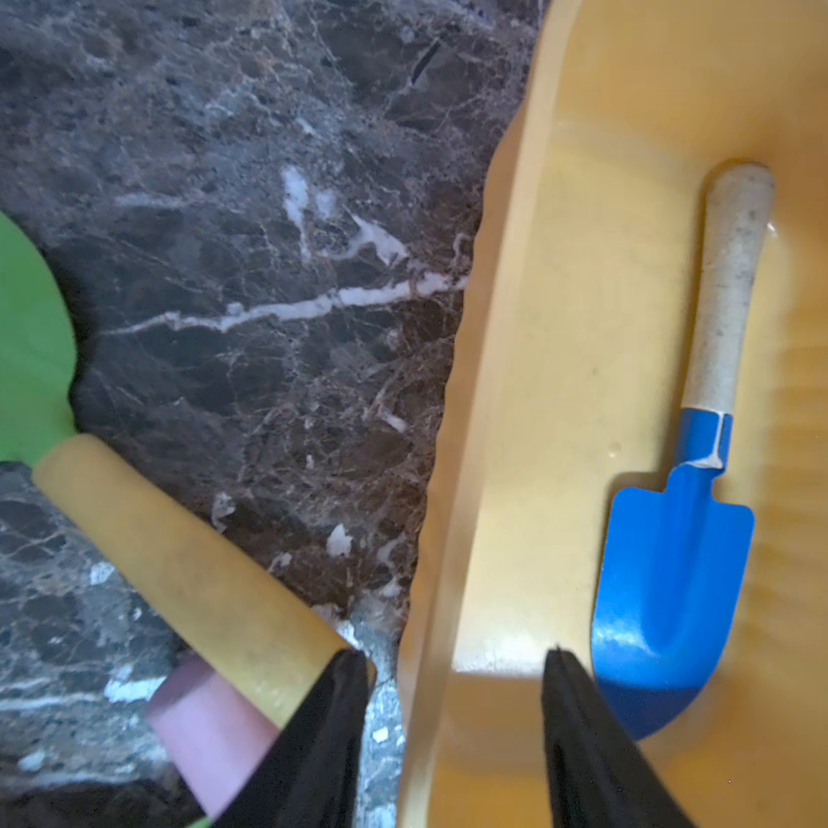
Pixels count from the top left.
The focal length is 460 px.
To grasp the blue shovel near (x=673, y=566), the jaws have to slide right.
